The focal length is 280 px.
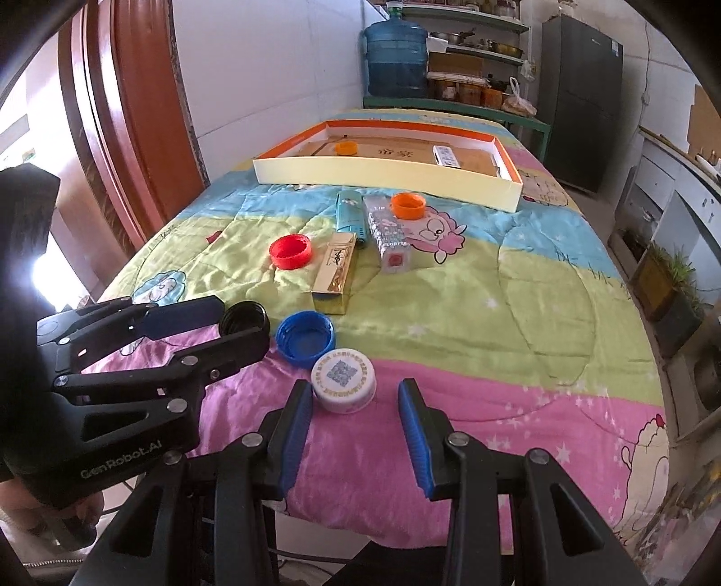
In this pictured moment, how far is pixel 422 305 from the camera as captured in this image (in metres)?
0.16

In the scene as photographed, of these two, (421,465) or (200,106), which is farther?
(200,106)

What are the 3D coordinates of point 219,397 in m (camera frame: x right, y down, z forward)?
(-0.073, 0.043, 0.128)

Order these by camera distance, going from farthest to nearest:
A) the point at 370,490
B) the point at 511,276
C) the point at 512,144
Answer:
1. the point at 512,144
2. the point at 511,276
3. the point at 370,490

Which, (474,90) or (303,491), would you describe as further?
(474,90)

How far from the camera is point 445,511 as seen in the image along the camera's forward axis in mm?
90

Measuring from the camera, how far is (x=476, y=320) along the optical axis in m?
0.15

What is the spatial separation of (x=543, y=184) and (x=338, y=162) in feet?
0.95

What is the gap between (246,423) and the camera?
0.12 m

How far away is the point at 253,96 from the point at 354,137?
0.20 metres

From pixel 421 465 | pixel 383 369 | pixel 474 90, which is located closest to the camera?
pixel 421 465

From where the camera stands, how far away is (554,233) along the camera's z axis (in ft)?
0.70

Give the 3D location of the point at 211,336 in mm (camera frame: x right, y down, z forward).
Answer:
(-92, 14, 157)

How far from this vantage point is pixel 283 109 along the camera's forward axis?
17.27 inches

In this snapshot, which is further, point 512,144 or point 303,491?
point 512,144

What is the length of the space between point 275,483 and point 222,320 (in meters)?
0.11

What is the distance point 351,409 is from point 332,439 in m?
0.02

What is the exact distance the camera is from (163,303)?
0.588ft

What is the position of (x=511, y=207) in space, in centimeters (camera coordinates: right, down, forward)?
(15.4, -10.8, 23.1)

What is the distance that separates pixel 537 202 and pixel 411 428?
1.008 ft

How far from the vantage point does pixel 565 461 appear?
0.09 m

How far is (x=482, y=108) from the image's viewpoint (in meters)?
0.81

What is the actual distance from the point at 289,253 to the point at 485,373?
158mm
